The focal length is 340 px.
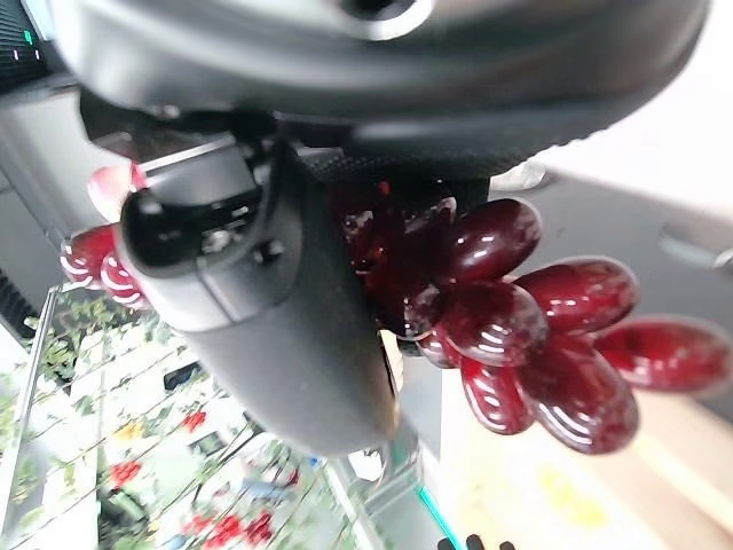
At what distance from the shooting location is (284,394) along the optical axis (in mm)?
61

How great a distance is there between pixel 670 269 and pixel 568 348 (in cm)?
50.0

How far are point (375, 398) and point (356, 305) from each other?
21mm

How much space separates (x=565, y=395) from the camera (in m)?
0.075

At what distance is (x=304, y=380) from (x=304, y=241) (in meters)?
0.024

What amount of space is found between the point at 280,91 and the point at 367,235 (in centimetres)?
5.8

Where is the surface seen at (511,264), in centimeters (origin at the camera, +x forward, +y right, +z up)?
(8.9, 3.8, 0.5)

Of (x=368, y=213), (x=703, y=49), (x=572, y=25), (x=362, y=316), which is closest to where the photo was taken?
(x=572, y=25)

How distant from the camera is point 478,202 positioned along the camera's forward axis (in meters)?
0.106

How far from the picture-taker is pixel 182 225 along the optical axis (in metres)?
0.053

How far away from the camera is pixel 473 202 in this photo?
107mm

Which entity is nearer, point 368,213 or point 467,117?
point 467,117

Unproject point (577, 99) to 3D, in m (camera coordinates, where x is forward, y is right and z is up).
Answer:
(0.050, 0.031, 0.026)

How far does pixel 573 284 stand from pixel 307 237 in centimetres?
7.4

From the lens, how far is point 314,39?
40 mm

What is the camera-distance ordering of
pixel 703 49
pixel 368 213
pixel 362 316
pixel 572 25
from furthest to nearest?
pixel 703 49 > pixel 368 213 > pixel 362 316 > pixel 572 25

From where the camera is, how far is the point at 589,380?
0.245ft

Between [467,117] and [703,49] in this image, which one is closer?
[467,117]

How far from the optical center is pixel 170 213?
5.3cm

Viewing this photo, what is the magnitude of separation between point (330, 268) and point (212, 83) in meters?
0.031

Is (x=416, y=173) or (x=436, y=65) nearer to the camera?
(x=436, y=65)

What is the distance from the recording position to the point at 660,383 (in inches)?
3.06

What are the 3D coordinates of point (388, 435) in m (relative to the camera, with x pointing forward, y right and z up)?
(0.085, 0.006, -0.037)
